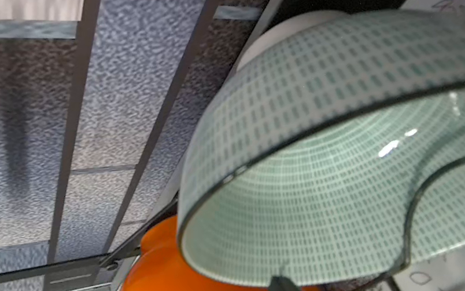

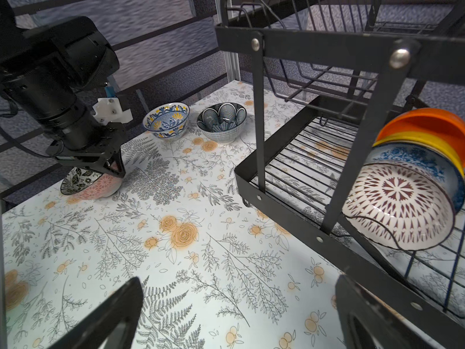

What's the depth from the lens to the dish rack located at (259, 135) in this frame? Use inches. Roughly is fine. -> Approx. 8 inches.
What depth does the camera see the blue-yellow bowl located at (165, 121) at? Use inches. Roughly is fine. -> Approx. 21 inches.
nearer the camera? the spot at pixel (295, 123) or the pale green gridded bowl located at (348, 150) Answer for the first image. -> The spot at pixel (295, 123).
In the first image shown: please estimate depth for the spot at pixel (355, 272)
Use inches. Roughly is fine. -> Approx. 7 inches.
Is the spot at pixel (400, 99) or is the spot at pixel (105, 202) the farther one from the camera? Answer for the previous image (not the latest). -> The spot at pixel (105, 202).
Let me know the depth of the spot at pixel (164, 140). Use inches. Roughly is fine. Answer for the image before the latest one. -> Approx. 16 inches.
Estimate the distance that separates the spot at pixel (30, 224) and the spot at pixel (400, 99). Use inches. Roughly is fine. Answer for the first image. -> Approx. 18 inches.
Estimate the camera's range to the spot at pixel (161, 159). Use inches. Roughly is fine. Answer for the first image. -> Approx. 17 inches.
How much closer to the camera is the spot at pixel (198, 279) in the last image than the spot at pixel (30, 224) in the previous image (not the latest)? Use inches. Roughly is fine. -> 7 inches.
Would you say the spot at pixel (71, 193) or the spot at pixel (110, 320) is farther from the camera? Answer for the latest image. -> The spot at pixel (71, 193).
